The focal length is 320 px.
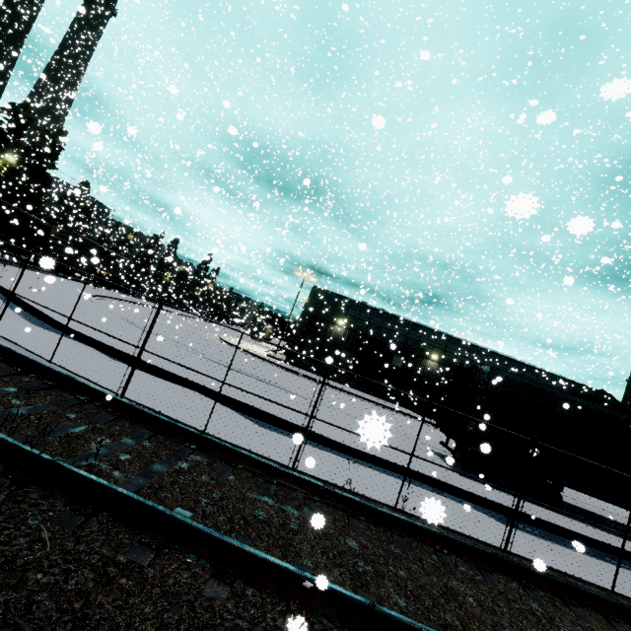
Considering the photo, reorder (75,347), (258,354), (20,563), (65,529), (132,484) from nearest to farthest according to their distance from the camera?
(20,563) → (65,529) → (132,484) → (75,347) → (258,354)

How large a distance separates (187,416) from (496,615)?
19.3ft

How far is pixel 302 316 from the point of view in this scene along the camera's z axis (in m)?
30.1

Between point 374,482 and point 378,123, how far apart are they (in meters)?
6.79

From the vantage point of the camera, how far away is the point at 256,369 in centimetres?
1977

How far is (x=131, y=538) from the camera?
2.80m

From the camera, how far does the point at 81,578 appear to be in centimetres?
232

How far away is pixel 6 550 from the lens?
2.33 metres

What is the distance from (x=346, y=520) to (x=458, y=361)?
28993mm

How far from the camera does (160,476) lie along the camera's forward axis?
394 cm

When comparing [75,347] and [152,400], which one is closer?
[152,400]

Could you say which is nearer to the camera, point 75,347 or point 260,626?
point 260,626

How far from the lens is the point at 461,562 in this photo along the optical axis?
456cm

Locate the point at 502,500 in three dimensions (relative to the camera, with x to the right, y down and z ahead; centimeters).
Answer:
(532, 526, 898)

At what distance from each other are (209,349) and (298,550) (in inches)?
734

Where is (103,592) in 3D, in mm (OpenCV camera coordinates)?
(-1536, 2000, 2281)

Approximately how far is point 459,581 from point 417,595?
1.00 metres

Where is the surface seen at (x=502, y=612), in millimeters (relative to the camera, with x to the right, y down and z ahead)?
(2220, 3531, 3748)

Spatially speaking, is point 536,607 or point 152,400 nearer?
point 536,607

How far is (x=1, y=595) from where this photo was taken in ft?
6.77

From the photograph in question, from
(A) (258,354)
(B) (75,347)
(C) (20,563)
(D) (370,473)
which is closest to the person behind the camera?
(C) (20,563)

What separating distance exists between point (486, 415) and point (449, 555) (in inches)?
235

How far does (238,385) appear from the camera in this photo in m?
11.2
